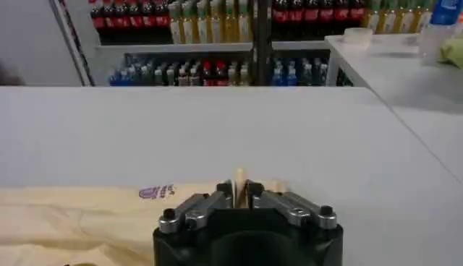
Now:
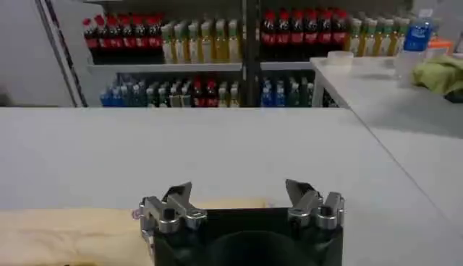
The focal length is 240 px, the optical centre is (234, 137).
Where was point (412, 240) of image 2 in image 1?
[443, 227]
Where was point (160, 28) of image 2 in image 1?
[168, 6]
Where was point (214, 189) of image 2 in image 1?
[224, 169]
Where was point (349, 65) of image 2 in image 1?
[367, 43]
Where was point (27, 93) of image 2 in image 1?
[38, 76]
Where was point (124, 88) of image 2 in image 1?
[133, 69]
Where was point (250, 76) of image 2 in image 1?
[261, 57]
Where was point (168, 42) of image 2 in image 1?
[175, 20]
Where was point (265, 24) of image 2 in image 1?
[277, 0]
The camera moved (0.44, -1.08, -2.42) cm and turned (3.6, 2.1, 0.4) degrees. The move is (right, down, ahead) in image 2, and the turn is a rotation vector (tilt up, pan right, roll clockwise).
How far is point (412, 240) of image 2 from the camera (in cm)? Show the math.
Match in image 1: (443, 227)
Lens distortion: small
Corrected for the turn = (443, 227) rotated by (-3.6, -2.1, -0.4) degrees = (434, 240)
Parallax in x = 434 - 412 = 22 px
Pixels from centre = 434 - 234 = 200 px
Depth = (focal length * move right - pixels from centre * move ahead) / parallax = (240 * 0.44 - 200 * (-2.42)) / 22 = (105.6 - (-484)) / 22 = 589.6 / 22 = 26.8 cm
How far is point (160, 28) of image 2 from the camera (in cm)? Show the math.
Match in image 1: (168, 6)
Lens distortion: small
Corrected for the turn = (168, 6) rotated by (-3.6, -2.1, -0.4) degrees = (160, 24)
Parallax in y = 24 - 28 = -4 px, too small to triangulate
Estimated depth ≈ 127.2 cm
